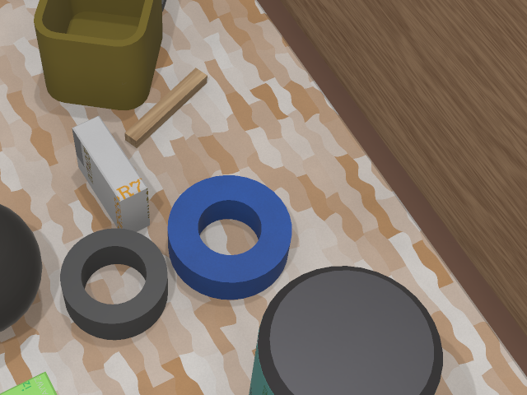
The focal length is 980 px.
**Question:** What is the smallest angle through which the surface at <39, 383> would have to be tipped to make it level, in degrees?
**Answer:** 0 degrees

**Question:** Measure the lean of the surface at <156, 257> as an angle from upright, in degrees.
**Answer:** 90 degrees

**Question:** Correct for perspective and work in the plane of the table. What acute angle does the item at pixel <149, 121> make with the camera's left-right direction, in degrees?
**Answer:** 52 degrees

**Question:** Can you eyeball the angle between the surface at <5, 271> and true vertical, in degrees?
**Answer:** 40 degrees

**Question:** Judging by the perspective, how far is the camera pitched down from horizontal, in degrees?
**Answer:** 58 degrees

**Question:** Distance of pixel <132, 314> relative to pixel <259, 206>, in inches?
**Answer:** 3 in

